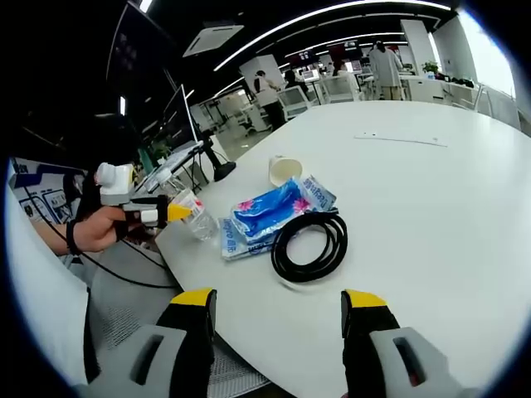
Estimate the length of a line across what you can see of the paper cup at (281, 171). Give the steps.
Physical size ≈ 7.3 cm
Opposite edges: (269, 171), (302, 171)
Size in the image = 302 − 269 = 33 px
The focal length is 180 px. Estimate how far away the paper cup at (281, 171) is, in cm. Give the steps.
Depth = focal length × physical size ÷ size in the image = 180 × 7.3 ÷ 33 = 39.8 cm
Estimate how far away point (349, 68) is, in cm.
218.2
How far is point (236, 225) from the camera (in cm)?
29.2
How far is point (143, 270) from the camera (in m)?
0.281
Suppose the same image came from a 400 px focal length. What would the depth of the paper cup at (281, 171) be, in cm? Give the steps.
Depth = focal length × physical size ÷ size in the image = 400 × 7.3 ÷ 33 = 88.5 cm
